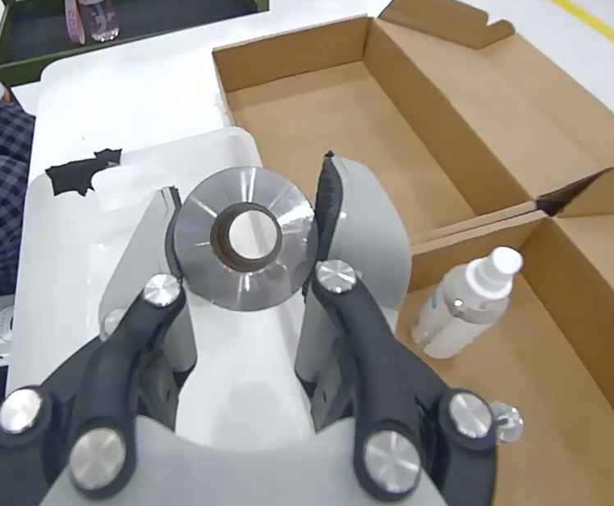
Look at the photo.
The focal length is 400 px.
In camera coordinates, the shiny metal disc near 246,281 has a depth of 10.4 centimetres.
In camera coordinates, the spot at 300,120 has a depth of 46.8 centimetres.
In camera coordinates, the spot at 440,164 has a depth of 43.0 centimetres.
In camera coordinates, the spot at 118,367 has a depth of 7.3 centimetres.
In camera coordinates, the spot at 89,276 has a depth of 36.8 centimetres.
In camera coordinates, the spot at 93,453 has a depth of 5.8 centimetres.
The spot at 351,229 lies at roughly 10.6 centimetres from the camera.
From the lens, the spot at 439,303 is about 27.5 centimetres away.
